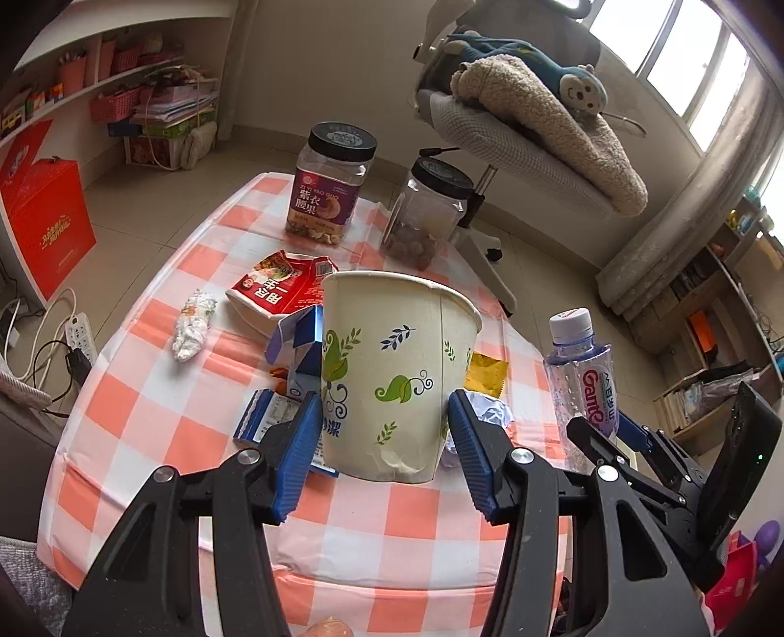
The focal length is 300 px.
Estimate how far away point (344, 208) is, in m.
0.398
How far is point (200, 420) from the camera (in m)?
0.246
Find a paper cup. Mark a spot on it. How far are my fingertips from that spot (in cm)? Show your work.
Where the fingertips would meet: at (385, 403), depth ≈ 13.1 cm
Paper cup: at (398, 334), depth ≈ 10.5 cm
Ahead = object depth - fingertip depth = 10.5 - 13.1 = -2.6 cm
Right of the fingertips ≈ 0.5 cm
Down from the fingertips ≈ -3.1 cm
Distance = sqrt(ahead^2 + right^2 + down^2) = sqrt((-2.6)^2 + 0.5^2 + (-3.1)^2) = 4.1 cm
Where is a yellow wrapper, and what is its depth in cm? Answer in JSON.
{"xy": [485, 377], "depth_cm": 38.4}
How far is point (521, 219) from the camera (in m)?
1.299
